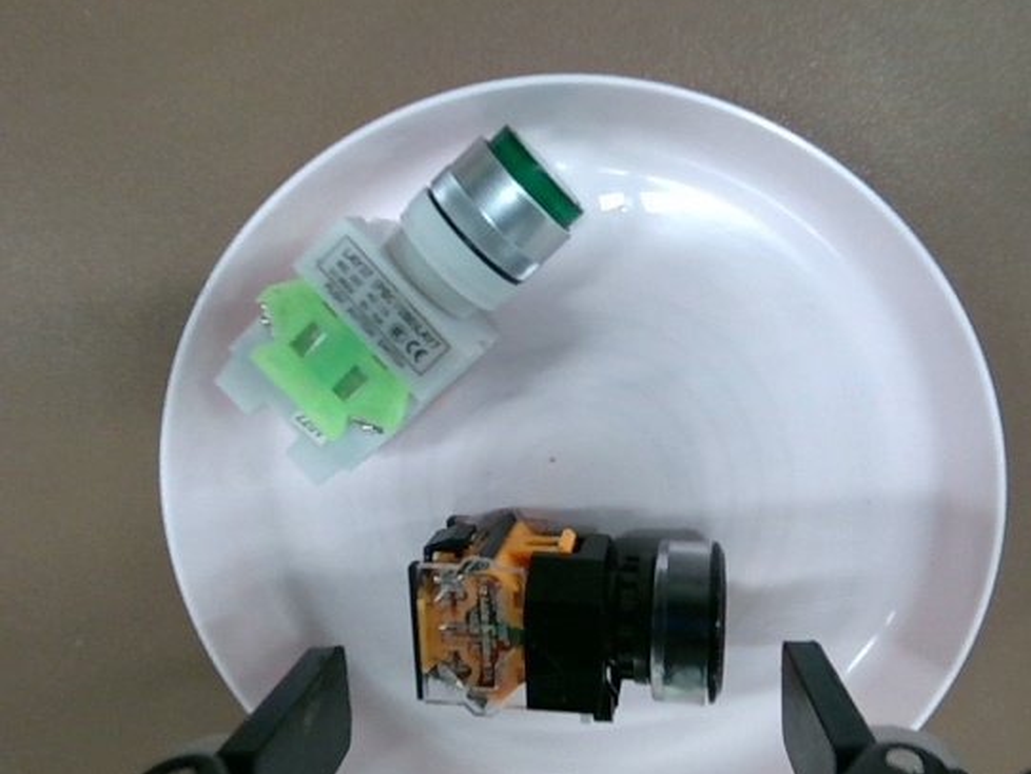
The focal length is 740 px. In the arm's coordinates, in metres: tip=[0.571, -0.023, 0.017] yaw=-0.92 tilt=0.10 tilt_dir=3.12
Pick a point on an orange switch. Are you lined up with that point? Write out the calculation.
Orange switch: at (567, 615)
Where the gripper would land: (564, 656)
Error right in the image ~ 0.002 m
Error up in the image ~ 0.014 m
Image right, in the arm's axes = (cos(yaw), sin(yaw)) = (cos(-0.92), sin(-0.92)) = (0.606, -0.796)
Image up, in the arm's axes = (-sin(yaw), cos(yaw)) = (0.796, 0.606)
Move = error right * image right + error up * image up = 0.002 * (0.606, -0.796) + 0.014 * (0.796, 0.606) = (0.012, 0.007) m
New position = tip + move = (0.571, -0.023) + (0.012, 0.007) = (0.583, -0.016) m
Length of the move = sqrt(0.012**2 + 0.007**2) = 0.014 m
Lined up (within 0.02 m)? 0.014 < 0.02, so yes
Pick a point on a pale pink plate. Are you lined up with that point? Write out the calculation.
Pale pink plate: at (761, 406)
Where the gripper would land: (564, 656)
Error right in the image ~ 0.045 m
Error up in the image ~ 0.054 m
Image right, in the arm's axes = (cos(yaw), sin(yaw)) = (cos(-0.92), sin(-0.92)) = (0.606, -0.796)
Image up, in the arm's axes = (-sin(yaw), cos(yaw)) = (0.796, 0.606)
Move = error right * image right + error up * image up = 0.045 * (0.606, -0.796) + 0.054 * (0.796, 0.606) = (0.070, -0.003) m
New position = tip + move = (0.571, -0.023) + (0.070, -0.003) = (0.641, -0.026) m
Length of the move = sqrt(0.070**2 + (-0.003)**2) = 0.070 m
Lined up (within 0.02 m)? 0.070 >= 0.02, so no
